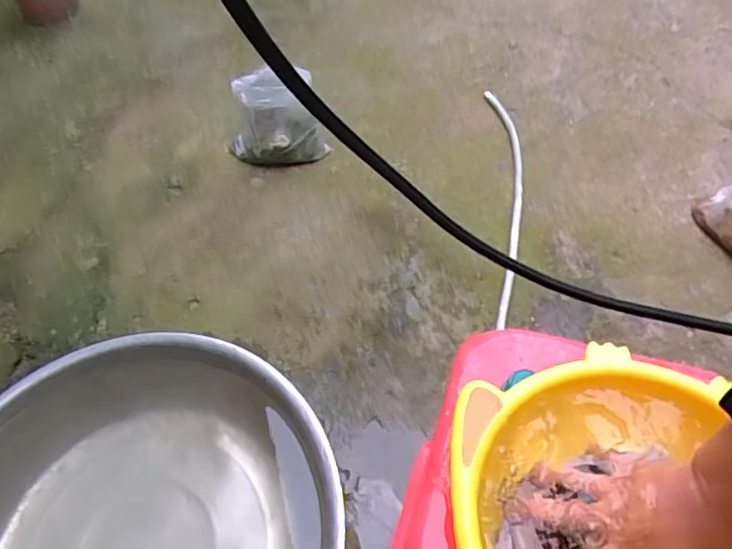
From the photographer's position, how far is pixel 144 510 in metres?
0.957

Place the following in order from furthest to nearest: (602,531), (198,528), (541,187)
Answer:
(541,187) → (198,528) → (602,531)

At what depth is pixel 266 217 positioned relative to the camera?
4.424 feet

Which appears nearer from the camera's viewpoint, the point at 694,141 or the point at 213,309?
the point at 213,309

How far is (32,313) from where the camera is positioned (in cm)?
126.1

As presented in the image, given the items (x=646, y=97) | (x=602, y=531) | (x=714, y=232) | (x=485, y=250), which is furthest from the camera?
(x=646, y=97)

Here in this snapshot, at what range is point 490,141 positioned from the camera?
158.5 centimetres

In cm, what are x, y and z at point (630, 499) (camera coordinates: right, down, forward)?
(19.9, 17.0, 43.6)

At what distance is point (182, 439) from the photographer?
3.350 ft

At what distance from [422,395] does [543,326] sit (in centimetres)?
29.9

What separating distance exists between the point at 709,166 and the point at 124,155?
4.816 feet

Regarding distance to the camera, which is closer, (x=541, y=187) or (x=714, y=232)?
(x=714, y=232)

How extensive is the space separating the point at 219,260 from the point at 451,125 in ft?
2.280

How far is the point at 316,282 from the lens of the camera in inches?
48.93

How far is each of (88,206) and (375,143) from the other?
870mm

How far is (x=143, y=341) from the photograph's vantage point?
3.280 ft

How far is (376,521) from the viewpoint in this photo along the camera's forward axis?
0.965 m

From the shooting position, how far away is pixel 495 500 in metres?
0.453

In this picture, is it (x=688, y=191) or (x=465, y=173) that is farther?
(x=465, y=173)

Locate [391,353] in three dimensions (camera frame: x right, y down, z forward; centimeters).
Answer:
(5.1, 16.0, 116.9)

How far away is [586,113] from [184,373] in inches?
45.18

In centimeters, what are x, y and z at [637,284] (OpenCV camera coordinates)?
(58.1, 2.0, 124.0)

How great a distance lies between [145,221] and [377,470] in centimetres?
83.9
